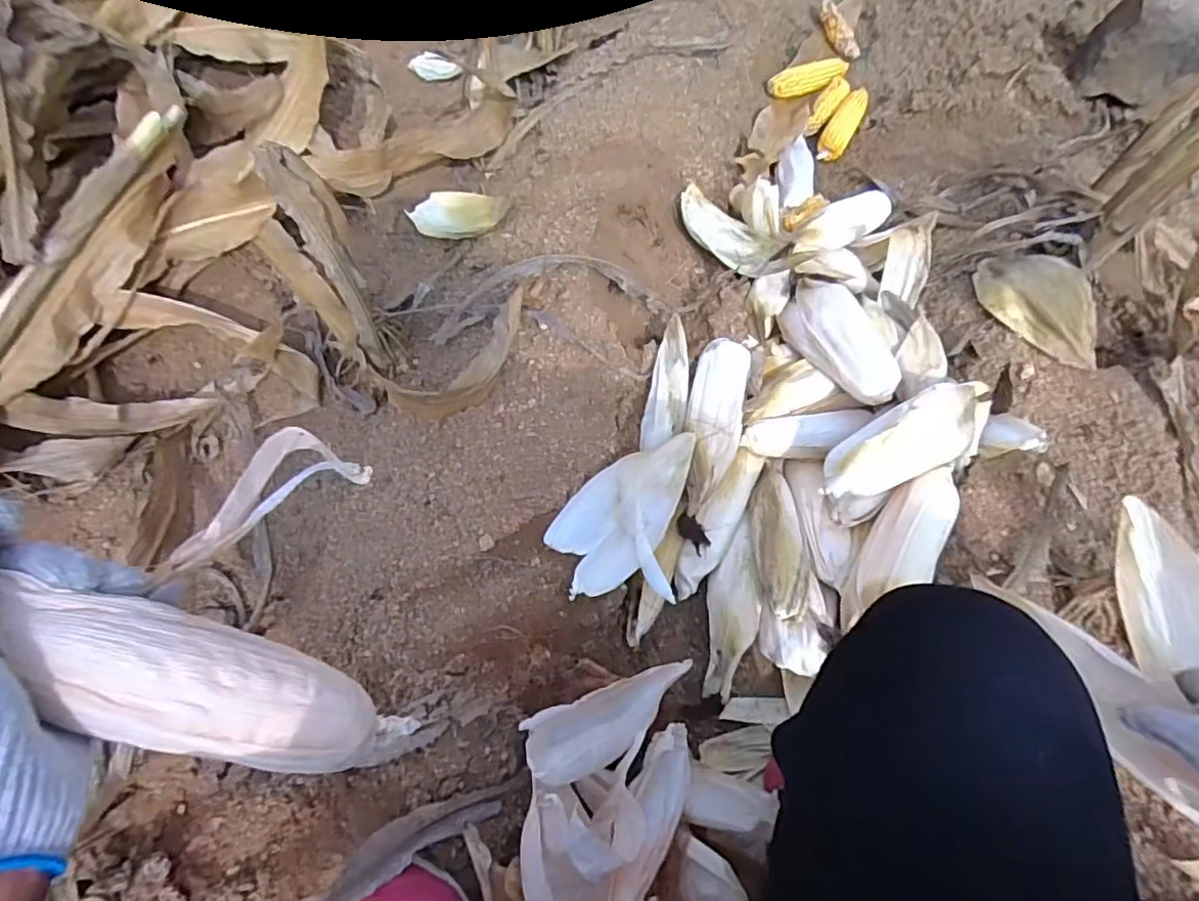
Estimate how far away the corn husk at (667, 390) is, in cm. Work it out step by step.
Opposite edges: (677, 314), (646, 451)
Actual span ~ 18.4 cm
Span in the image = sqrt((677 - 646)**2 + (451 - 314)**2) = 140 px
Focal length ~ 590 px
Depth = focal length * actual span / span in the image = 590 * 18.4 / 140 = 77.5 cm
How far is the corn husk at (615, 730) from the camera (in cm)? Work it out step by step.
Opposite edges: (519, 730), (691, 661)
Actual span ~ 18.0 cm
Span in the image = sqrt((691 - 519)**2 + (730 - 661)**2) = 185 px
Depth = focal length * actual span / span in the image = 590 * 18.0 / 185 = 57.4 cm
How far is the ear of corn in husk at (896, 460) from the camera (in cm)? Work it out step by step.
Opposite edges: (824, 494), (989, 388)
Actual span ~ 23.5 cm
Span in the image = sqrt((989 - 824)**2 + (494 - 388)**2) = 196 px
Depth = focal length * actual span / span in the image = 590 * 23.5 / 196 = 70.7 cm
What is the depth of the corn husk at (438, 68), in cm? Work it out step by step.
Opposite edges: (412, 58), (456, 78)
Actual span ~ 9.2 cm
Span in the image = sqrt((456 - 412)**2 + (78 - 58)**2) = 48 px
Depth = focal length * actual span / span in the image = 590 * 9.2 / 48 = 113.1 cm
